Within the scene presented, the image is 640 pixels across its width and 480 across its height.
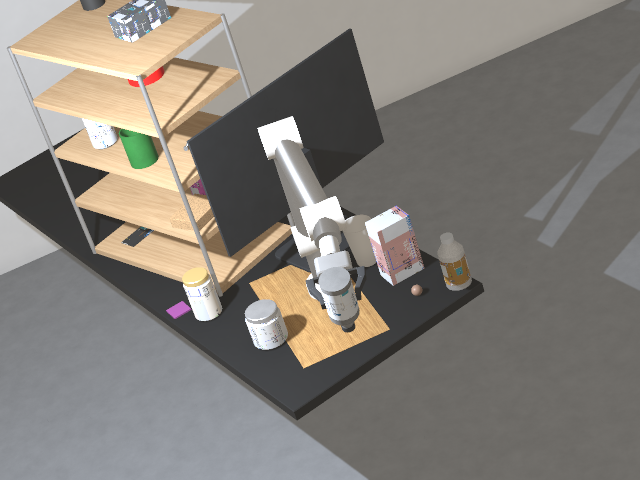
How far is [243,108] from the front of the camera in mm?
3941

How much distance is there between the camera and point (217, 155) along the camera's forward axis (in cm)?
392.6

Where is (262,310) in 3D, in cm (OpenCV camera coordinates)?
(-13.6, 16.7, 390.5)

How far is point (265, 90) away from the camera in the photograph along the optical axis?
13.034ft

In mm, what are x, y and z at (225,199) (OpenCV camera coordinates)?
(-228, -98, 3979)

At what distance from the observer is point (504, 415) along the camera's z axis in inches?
191.63

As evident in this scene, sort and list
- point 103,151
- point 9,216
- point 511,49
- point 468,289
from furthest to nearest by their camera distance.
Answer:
point 511,49
point 9,216
point 103,151
point 468,289

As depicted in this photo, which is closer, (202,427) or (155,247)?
(155,247)

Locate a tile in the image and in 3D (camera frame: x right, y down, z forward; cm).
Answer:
(178, 310), at (-35.7, 17.8, 416.4)

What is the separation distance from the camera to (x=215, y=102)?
628.5cm

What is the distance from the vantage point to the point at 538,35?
6.670 m

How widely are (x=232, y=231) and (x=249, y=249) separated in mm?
270

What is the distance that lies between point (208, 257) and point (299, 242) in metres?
0.283

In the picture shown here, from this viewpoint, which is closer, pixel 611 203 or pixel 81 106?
pixel 81 106

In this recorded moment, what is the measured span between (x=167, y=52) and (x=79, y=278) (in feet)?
7.758

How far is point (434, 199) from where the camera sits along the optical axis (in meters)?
5.914

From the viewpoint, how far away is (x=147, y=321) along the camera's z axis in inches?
227.02

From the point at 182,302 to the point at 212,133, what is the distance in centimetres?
51.2
